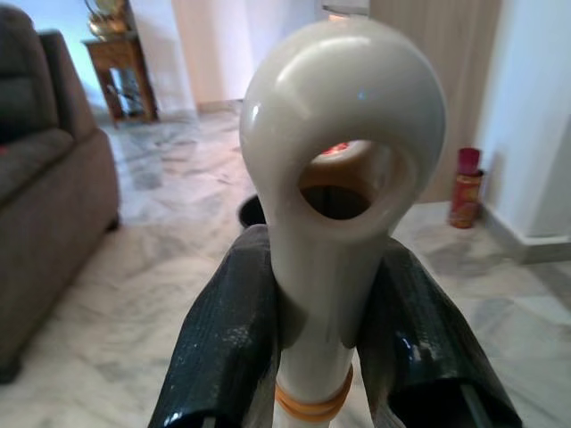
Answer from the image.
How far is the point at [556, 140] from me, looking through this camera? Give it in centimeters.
101.4 centimeters

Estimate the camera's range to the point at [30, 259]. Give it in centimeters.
99.3 centimeters

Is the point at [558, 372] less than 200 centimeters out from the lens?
yes

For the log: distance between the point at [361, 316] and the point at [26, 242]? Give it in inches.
45.3 inches

